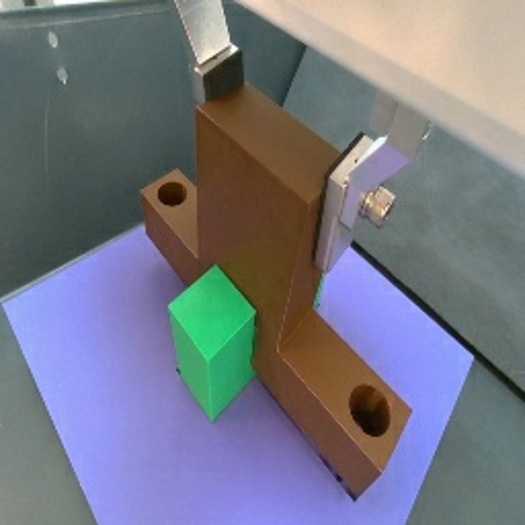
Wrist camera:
Operator: Does the green block seen at (214, 325) span less than 10 cm in width?
[a] No
[b] Yes
Robot: [b] Yes
Operator: The purple board seen at (93, 337) is fixed in place; which horizontal direction should the green block seen at (214, 325) be shifted to reach it?
[a] right
[b] left
Robot: [b] left
